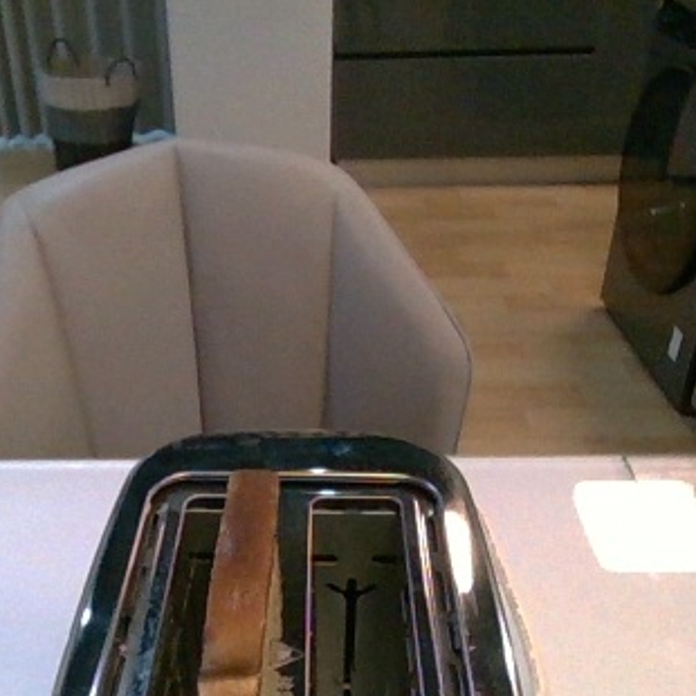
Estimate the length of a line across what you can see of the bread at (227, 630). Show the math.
Actual span: about 2.0 cm
Endpoints: (203, 627), (267, 636)
Apparent span = sqrt((267 - 203)^2 + (636 - 627)^2) = 65 px
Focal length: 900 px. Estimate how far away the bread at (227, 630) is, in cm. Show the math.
Distance from the camera = focal length * actual span / apparent span = 900 * 2.0 / 65 = 27.7 cm
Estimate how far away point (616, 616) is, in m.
0.578
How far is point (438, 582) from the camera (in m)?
0.331
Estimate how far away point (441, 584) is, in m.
0.330
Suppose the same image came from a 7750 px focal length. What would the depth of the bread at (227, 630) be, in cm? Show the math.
Distance from the camera = focal length * actual span / apparent span = 7750 * 2.0 / 65 = 238.5 cm
